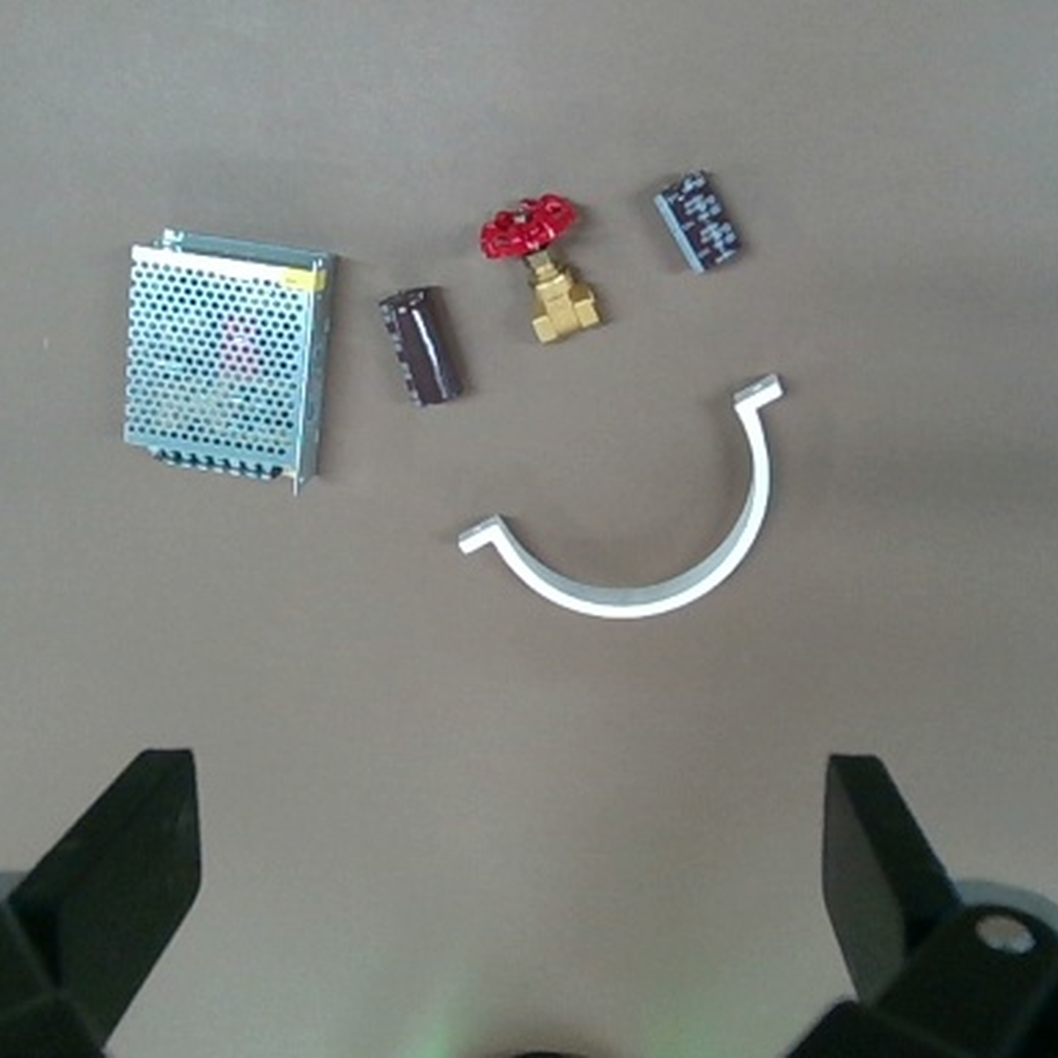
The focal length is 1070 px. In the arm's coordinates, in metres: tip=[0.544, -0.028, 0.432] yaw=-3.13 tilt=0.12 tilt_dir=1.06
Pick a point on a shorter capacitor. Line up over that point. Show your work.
Shorter capacitor: at (413, 314)
Going straight down, the gripper lands at: (604, 373)
Offset right in the picture ≈ -0.101 m
Offset up in the picture ≈ 0.037 m
Picture right, in the arm's axes = (cos(yaw), sin(yaw)) = (cos(-3.13), sin(-3.13)) = (-1.000, -0.012)
Picture up, in the arm's axes = (-sin(yaw), cos(yaw)) = (0.012, -1.000)
Move = offset right × picture right + offset up × picture up = -0.101 × (-1.000, -0.012) + 0.037 × (0.012, -1.000) = (0.101, -0.036) m
Goal = tip + move = (0.544, -0.028) + (0.101, -0.036) = (0.645, -0.064) m
Length of the move = √(0.101² + (-0.036)²) = 0.107 m
Lined up before the move (within 0.02 m)? 0.107 ≥ 0.02, so no
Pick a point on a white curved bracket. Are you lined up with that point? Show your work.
White curved bracket: at (608, 603)
Going straight down, the gripper lands at: (604, 373)
Offset right in the picture ≈ 0.000 m
Offset up in the picture ≈ -0.130 m
Picture right, in the arm's axes = (cos(yaw), sin(yaw)) = (cos(-3.13), sin(-3.13)) = (-1.000, -0.012)
Picture up, in the arm's axes = (-sin(yaw), cos(yaw)) = (0.012, -1.000)
Move = offset right × picture right + offset up × picture up = 0.000 × (-1.000, -0.012) + (-0.130) × (0.012, -1.000) = (-0.002, 0.130) m
Goal = tip + move = (0.544, -0.028) + (-0.002, 0.130) = (0.542, 0.102) m
Length of the move = √((-0.002)² + 0.130²) = 0.130 m
Lined up (within 0.02 m)? 0.130 ≥ 0.02, so no
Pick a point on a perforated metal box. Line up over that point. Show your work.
Perforated metal box: at (229, 317)
Going straight down, the gripper lands at: (604, 373)
Offset right in the picture ≈ -0.197 m
Offset up in the picture ≈ 0.038 m
Picture right, in the arm's axes = (cos(yaw), sin(yaw)) = (cos(-3.13), sin(-3.13)) = (-1.000, -0.012)
Picture up, in the arm's axes = (-sin(yaw), cos(yaw)) = (0.012, -1.000)
Move = offset right × picture right + offset up × picture up = -0.197 × (-1.000, -0.012) + 0.038 × (0.012, -1.000) = (0.197, -0.036) m
Goal = tip + move = (0.544, -0.028) + (0.197, -0.036) = (0.741, -0.064) m
Length of the move = √(0.197² + (-0.036)²) = 0.200 m
Lined up before the move (within 0.02 m)? 0.200 ≥ 0.02, so no
